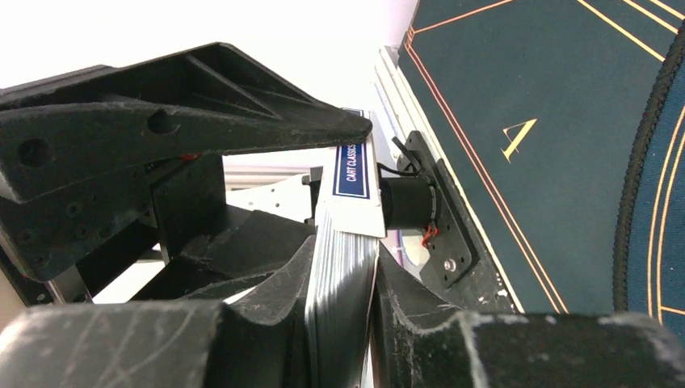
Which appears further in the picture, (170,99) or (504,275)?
(504,275)

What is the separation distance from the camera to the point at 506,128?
12.26 inches

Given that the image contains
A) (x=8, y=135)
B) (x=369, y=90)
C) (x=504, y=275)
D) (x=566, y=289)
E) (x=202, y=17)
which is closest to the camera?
(x=8, y=135)

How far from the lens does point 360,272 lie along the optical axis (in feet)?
0.32

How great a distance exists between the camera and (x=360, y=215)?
11.1 centimetres

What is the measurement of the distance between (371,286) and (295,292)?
0.081 ft

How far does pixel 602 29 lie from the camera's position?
8.86 inches

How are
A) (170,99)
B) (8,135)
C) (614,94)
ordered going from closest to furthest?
(8,135), (170,99), (614,94)

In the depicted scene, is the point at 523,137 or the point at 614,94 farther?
the point at 523,137

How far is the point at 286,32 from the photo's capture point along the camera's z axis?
0.53 metres

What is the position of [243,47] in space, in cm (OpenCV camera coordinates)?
(-16.3, -23.3, 53.8)

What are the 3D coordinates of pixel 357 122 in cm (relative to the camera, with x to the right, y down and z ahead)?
(0.4, -3.3, 15.0)

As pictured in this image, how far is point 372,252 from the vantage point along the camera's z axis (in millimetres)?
105

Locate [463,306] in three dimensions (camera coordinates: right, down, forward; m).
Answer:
(0.122, 0.115, 0.372)

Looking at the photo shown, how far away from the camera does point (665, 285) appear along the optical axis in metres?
0.19

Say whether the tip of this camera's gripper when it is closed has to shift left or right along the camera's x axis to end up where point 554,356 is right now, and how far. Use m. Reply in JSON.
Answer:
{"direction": "right", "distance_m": 0.020}

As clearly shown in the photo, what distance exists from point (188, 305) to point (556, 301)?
0.29 meters

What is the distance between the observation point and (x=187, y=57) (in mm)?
139

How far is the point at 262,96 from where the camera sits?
0.15 m

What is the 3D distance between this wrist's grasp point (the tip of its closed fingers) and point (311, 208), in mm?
218

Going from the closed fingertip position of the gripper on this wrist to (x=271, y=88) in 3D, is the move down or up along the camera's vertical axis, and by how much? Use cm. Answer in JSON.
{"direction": "up", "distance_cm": 7.6}

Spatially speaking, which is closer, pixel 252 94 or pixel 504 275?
pixel 252 94

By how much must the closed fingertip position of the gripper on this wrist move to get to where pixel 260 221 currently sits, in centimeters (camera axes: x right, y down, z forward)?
(-4.6, -1.4, 4.4)

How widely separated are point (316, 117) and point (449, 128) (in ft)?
0.94

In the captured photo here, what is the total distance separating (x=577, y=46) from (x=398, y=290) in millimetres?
251

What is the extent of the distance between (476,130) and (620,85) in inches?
5.66

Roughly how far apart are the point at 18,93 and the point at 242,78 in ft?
0.26
